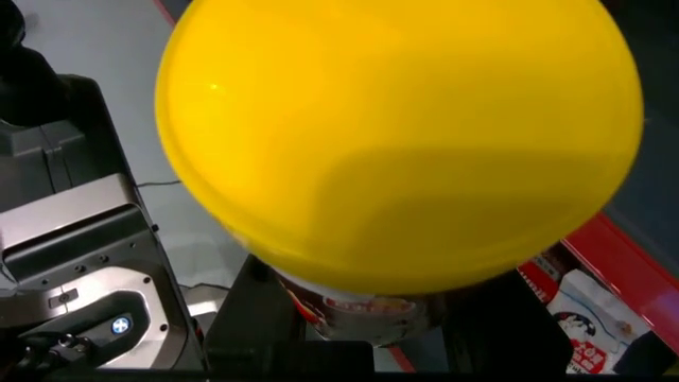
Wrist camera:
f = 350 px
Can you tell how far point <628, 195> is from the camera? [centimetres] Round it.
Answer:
Maybe 28 centimetres.
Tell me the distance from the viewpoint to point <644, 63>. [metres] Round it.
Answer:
Roughly 0.37 metres.
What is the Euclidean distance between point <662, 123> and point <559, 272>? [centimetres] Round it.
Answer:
About 39 centimetres.
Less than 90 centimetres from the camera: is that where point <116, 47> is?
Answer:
no
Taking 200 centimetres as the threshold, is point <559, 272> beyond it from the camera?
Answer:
no
